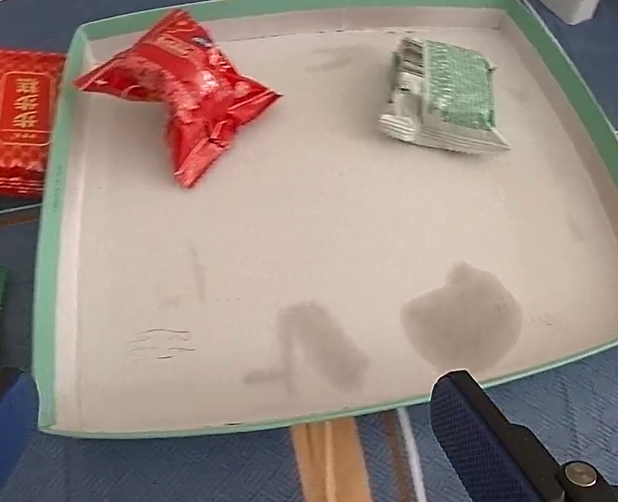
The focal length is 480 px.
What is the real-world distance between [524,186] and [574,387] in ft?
0.353

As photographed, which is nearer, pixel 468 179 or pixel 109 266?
pixel 109 266

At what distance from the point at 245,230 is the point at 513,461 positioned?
0.164 meters

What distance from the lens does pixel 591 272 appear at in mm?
219

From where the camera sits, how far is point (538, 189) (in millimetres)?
238

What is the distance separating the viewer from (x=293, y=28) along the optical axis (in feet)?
0.907

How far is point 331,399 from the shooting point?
187mm

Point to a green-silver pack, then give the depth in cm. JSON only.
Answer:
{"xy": [445, 94], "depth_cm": 22.3}

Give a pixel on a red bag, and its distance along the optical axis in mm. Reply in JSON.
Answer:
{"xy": [192, 92], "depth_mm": 201}

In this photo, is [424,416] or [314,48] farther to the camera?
[314,48]

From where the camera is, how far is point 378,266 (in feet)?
0.700

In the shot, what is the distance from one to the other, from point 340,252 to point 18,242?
0.160m

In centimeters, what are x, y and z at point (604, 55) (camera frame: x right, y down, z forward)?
(24.6, -15.0, 30.5)

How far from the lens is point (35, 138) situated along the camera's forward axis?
21.7cm

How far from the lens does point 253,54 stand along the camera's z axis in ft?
0.884

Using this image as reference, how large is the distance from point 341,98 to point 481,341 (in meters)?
0.149

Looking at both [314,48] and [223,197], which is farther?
[314,48]

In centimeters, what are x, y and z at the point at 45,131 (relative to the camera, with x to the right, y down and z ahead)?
(-14.2, -6.6, 22.3)

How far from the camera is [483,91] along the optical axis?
22.9 cm
